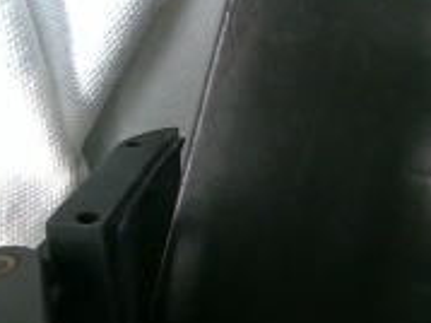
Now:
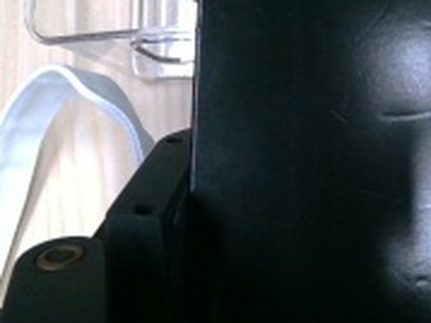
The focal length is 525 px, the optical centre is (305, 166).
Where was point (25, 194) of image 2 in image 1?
out of view
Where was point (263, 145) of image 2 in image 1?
moved
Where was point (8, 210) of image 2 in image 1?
out of view
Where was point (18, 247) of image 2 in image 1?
out of view
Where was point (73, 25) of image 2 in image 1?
out of view
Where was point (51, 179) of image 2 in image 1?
out of view
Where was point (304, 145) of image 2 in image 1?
moved
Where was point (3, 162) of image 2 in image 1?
out of view
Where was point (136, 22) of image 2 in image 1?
out of view
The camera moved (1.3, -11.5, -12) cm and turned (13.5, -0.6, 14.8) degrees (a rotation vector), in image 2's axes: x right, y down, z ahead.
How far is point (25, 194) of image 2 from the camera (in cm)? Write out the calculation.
In image 1: out of view, so can't triangulate
Depth by eye ~ 27.2 cm
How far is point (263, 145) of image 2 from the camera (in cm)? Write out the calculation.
In image 1: it moved, so can't triangulate
Depth by eye ~ 8.0 cm
